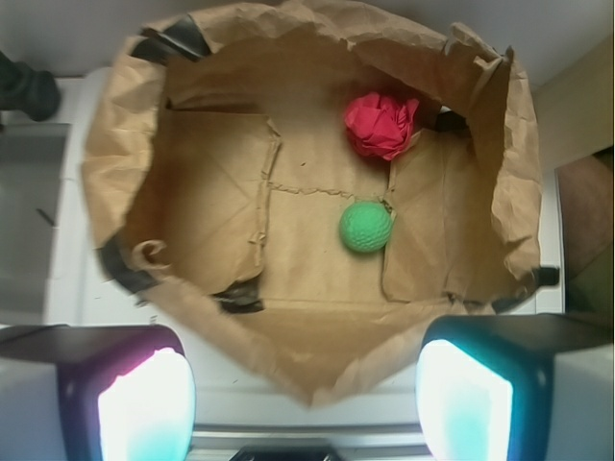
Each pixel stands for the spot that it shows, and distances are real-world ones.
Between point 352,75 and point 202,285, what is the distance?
0.208 m

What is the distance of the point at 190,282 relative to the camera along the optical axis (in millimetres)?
251

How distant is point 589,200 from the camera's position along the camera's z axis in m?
0.393

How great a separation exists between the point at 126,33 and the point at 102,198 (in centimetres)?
17.7

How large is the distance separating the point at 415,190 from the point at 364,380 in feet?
0.611

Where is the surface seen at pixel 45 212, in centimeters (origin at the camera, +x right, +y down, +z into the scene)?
(-25.0, -2.3, 30.6)

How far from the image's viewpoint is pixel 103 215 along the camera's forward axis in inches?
5.42

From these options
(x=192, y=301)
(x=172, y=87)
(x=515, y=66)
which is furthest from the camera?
(x=172, y=87)

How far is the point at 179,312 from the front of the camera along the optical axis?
0.133 metres

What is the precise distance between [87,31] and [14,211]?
20.0 cm

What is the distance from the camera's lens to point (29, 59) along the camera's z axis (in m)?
0.252

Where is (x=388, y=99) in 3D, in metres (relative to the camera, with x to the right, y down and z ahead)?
(0.075, -0.105, 0.242)

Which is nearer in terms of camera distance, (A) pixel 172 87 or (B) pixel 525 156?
(B) pixel 525 156

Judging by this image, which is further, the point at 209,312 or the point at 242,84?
the point at 242,84

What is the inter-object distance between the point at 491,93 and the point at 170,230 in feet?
0.807

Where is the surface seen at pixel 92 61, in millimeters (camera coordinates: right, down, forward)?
(-178, -155, 266)

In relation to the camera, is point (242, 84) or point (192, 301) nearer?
point (192, 301)

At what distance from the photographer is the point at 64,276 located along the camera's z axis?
0.248 metres

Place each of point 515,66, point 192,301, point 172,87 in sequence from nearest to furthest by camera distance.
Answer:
point 192,301 → point 515,66 → point 172,87

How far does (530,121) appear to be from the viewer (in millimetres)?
166

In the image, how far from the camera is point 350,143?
278mm

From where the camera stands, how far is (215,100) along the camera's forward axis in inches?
10.48

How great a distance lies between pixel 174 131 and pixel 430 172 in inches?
8.81
